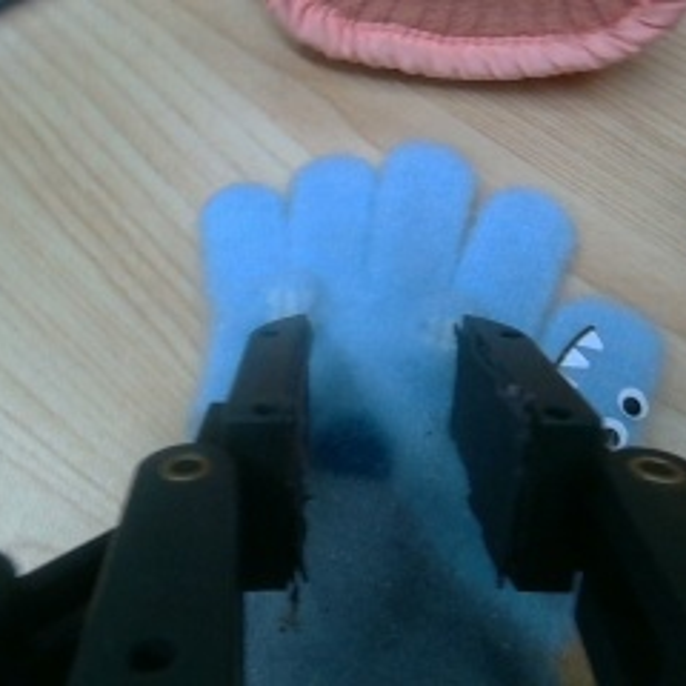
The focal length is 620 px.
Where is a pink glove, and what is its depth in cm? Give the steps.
Location: (447, 38)
Edge pixels: (301, 40), (650, 40)
Span in the image = 650 - 301 = 349 px
True span ~ 7.7 cm
Depth = focal length * true span / span in the image = 620 * 7.7 / 349 = 13.7 cm
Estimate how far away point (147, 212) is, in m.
0.141
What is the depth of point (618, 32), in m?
0.132
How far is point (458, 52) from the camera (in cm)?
14.2
